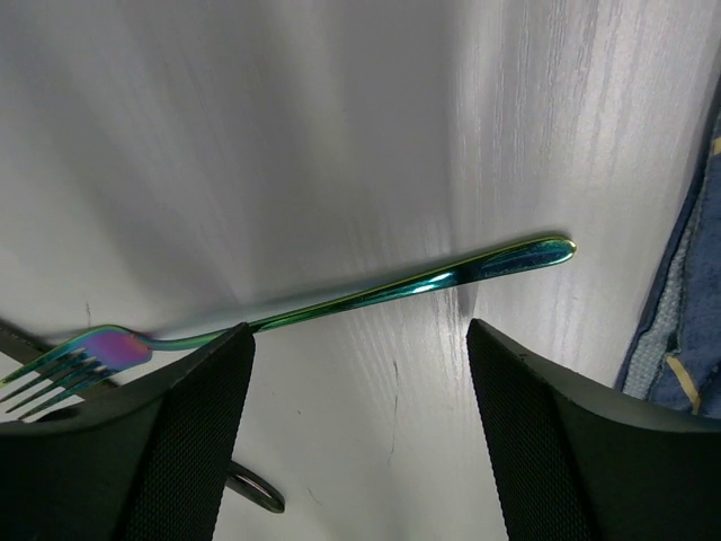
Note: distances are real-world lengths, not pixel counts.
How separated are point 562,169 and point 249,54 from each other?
8.1cm

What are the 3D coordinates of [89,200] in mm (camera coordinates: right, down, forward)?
(-77, -21, 123)

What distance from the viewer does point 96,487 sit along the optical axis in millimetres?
62

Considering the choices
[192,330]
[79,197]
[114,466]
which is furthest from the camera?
[192,330]

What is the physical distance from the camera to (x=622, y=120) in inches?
4.09

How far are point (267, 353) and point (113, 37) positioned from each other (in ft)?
0.37

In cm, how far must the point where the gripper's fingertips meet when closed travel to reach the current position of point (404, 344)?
2.5

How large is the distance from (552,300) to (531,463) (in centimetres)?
6.9

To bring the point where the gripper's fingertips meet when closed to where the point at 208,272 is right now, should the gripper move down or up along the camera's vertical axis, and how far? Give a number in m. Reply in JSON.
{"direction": "up", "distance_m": 0.018}

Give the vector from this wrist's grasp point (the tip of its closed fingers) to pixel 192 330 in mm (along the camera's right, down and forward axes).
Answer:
(-62, 3, 13)

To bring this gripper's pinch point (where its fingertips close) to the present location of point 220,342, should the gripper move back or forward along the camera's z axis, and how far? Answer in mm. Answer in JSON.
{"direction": "back", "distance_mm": 28}

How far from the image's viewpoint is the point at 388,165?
0.373 feet

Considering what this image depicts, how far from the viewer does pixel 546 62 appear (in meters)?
0.10

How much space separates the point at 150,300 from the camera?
15.1cm

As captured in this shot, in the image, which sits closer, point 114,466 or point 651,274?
point 114,466

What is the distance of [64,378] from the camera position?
0.584 ft

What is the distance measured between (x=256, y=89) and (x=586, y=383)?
0.10 metres

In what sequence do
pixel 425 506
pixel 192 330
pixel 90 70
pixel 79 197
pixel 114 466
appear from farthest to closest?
1. pixel 425 506
2. pixel 192 330
3. pixel 79 197
4. pixel 90 70
5. pixel 114 466

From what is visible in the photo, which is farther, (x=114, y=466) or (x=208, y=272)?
(x=208, y=272)

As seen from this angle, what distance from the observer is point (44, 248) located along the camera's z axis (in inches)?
5.35

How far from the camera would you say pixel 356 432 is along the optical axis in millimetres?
214

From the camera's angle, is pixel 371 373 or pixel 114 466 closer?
pixel 114 466

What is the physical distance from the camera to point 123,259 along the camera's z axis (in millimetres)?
139

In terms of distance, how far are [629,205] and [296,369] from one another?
0.424 ft

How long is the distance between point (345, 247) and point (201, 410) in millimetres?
60

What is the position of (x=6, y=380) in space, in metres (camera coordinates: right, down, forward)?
(-0.151, 0.045, 0.183)

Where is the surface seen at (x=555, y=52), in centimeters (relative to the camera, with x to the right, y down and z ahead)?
(4.1, -4.8, 9.4)
